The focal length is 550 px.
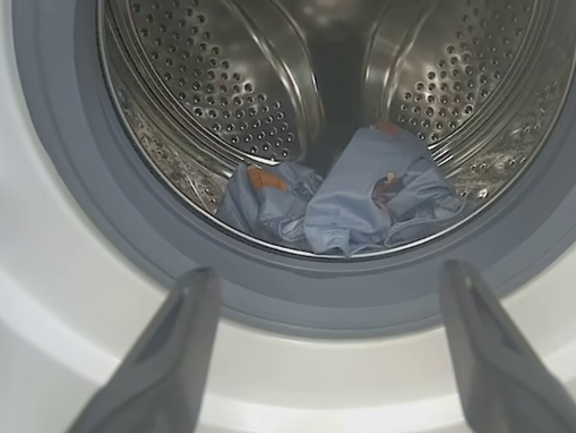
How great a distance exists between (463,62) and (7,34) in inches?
19.20

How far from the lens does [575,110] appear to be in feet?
1.010

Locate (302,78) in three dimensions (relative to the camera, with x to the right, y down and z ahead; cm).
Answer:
(2.1, -15.8, 64.0)

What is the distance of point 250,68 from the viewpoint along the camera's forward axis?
2.108 feet

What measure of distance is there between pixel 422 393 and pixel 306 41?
407 mm

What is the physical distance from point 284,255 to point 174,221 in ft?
0.291

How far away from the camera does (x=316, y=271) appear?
1.311ft

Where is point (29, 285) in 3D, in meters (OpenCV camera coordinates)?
(-0.156, 0.043, 0.354)

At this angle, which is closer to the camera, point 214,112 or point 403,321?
point 403,321

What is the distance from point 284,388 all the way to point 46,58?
0.844 feet

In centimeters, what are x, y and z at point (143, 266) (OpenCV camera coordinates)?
(-8.6, 3.1, 34.6)

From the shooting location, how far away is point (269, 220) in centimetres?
47.3

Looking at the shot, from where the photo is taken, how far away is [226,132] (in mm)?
675

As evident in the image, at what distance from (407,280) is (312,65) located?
34.4 centimetres

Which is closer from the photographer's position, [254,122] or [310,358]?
[310,358]

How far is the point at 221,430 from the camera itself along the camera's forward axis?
39.3cm

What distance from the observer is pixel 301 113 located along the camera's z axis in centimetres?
65.2

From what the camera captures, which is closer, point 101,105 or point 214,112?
point 101,105

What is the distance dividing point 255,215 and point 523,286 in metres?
0.234

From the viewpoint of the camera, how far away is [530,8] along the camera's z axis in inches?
22.54

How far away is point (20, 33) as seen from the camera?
27.7 centimetres

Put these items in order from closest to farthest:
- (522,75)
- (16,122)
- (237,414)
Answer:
1. (16,122)
2. (237,414)
3. (522,75)

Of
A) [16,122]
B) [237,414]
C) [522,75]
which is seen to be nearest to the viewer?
[16,122]
